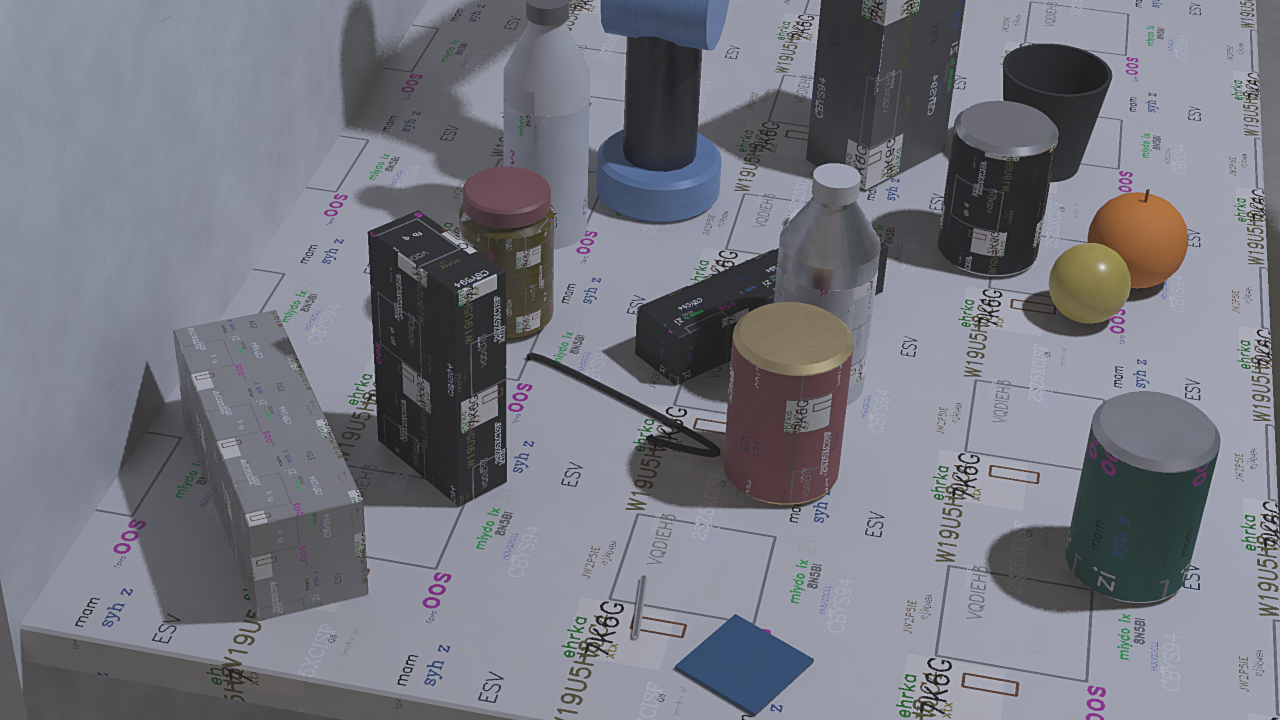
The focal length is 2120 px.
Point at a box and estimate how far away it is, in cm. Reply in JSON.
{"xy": [439, 355], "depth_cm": 126.5}
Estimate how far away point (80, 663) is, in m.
1.230
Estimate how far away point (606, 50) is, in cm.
180.5
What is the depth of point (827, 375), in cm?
127.4
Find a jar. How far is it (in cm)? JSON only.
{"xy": [514, 240], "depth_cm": 140.9}
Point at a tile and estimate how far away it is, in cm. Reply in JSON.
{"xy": [744, 664], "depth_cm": 121.4}
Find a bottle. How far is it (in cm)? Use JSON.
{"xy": [550, 114], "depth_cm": 148.8}
